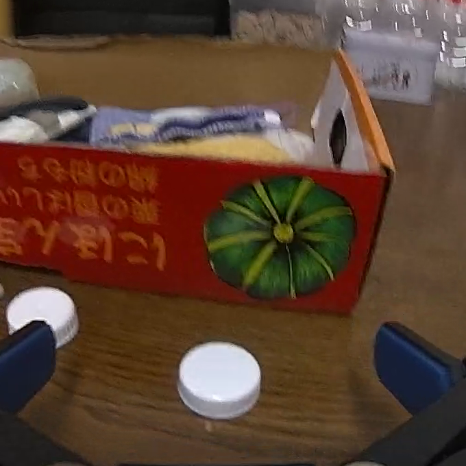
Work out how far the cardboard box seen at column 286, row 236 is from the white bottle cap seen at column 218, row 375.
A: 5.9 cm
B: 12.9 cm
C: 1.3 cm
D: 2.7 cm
A
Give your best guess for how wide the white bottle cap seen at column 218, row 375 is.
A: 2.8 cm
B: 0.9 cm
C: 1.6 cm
A
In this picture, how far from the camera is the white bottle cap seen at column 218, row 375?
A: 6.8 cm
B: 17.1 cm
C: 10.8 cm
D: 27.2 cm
B
